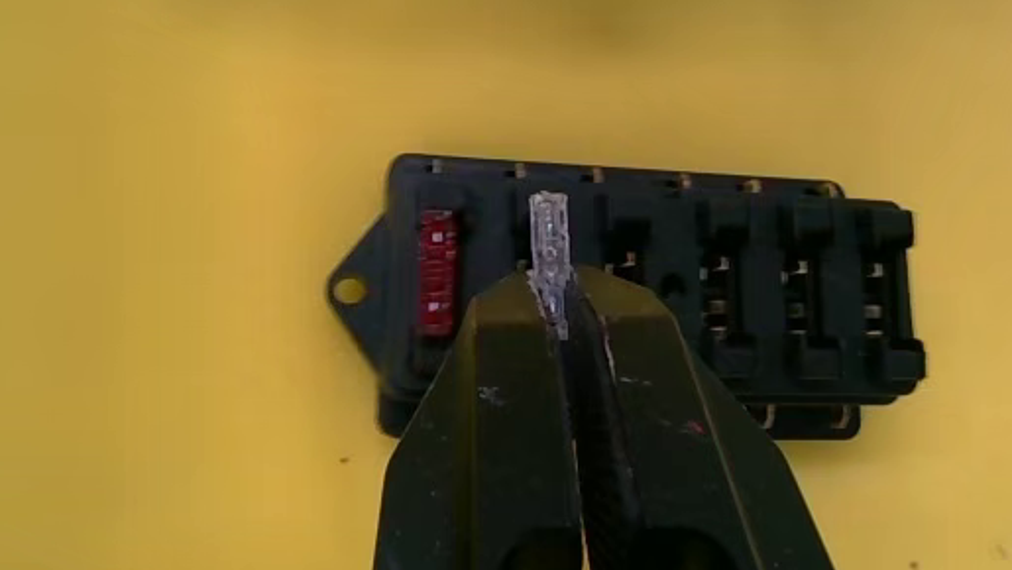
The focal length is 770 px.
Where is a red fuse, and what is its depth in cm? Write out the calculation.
Pixel: (437, 228)
Edges: (436, 337), (439, 211)
Apparent size = √((439 - 436)² + (337 - 211)²) = 126 px
True size ≈ 1.9 cm
Distance from the camera = focal length × true size / apparent size = 770 × 1.9 / 126 = 11.6 cm
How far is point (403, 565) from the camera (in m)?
0.057
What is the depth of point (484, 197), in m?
0.122
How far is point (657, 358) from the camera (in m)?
0.072
